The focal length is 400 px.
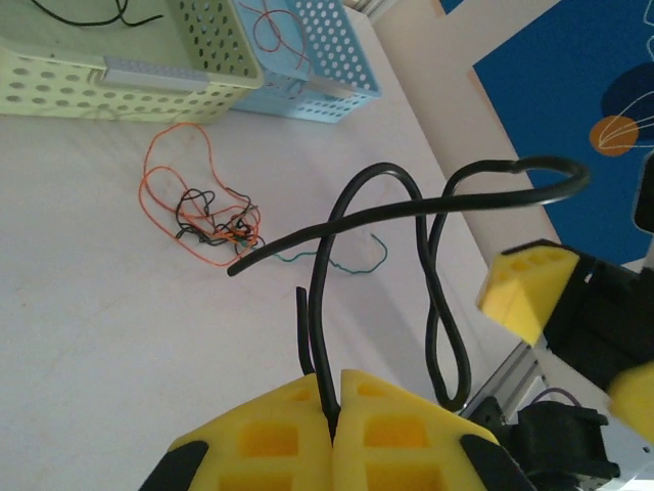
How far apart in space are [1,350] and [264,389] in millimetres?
186

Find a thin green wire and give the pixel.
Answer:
(368,271)

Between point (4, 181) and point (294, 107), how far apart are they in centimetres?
30.3

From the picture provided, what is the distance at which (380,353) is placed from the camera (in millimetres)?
458

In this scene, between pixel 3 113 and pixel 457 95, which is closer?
pixel 3 113

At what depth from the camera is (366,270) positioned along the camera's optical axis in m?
0.498

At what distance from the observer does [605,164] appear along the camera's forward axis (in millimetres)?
622

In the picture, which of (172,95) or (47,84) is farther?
(172,95)

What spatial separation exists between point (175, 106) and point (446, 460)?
1.204 feet

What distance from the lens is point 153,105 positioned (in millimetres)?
340

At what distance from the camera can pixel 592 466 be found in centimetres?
37.7

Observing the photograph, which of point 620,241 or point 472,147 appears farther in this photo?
point 472,147

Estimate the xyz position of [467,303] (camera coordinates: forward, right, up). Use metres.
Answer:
(0.637, 0.222, -0.093)

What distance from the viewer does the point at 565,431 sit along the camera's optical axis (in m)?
0.401

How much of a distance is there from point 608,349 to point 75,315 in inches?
12.86

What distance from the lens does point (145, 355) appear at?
0.954 ft

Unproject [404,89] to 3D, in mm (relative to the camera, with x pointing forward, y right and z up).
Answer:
(824, 157, 319)

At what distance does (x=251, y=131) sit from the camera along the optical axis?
1.498 ft
